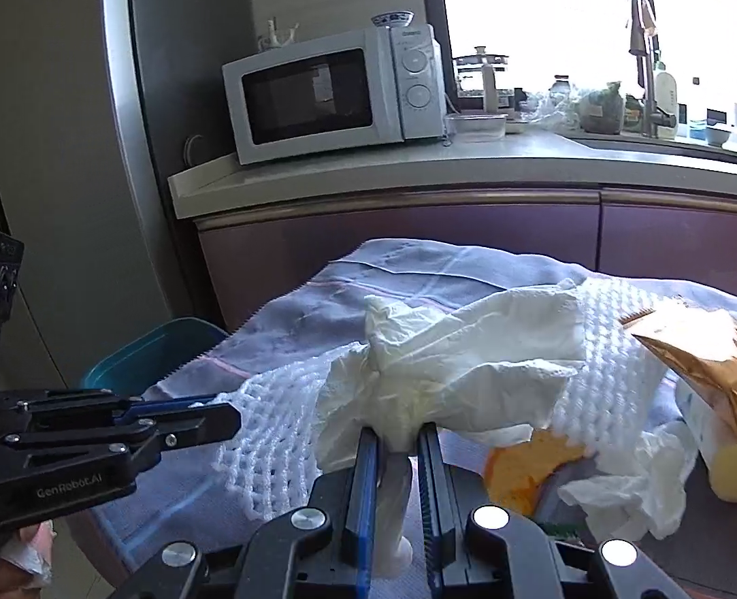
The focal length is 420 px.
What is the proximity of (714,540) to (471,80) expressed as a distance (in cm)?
109.9

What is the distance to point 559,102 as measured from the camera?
97.3cm

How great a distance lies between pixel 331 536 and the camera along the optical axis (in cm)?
7.2

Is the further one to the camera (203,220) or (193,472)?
(203,220)

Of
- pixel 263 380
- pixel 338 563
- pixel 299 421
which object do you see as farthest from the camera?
pixel 263 380

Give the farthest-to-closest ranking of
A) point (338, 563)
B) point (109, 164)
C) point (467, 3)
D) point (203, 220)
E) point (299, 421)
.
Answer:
point (467, 3), point (203, 220), point (109, 164), point (299, 421), point (338, 563)

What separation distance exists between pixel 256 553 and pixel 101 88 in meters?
0.78

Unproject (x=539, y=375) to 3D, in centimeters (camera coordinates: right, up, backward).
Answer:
(5.0, -2.2, -11.3)

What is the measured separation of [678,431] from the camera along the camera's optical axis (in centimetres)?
18.3

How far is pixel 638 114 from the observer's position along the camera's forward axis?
89.7cm

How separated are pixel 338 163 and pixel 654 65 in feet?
3.16

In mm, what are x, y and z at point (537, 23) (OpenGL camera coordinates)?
(500, 871, -1009)

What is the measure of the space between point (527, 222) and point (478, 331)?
555mm

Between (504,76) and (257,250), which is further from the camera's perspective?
(504,76)

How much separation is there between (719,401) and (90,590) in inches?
55.22

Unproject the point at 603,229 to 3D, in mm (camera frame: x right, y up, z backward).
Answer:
(381, 123, -601)

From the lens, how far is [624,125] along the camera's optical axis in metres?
0.92

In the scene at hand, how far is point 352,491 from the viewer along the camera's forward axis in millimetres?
85

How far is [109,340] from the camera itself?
2.634 ft

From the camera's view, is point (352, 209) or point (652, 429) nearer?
point (652, 429)

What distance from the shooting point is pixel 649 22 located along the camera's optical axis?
66.8cm

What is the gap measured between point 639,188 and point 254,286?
2.330 feet

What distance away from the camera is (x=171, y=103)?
0.72m
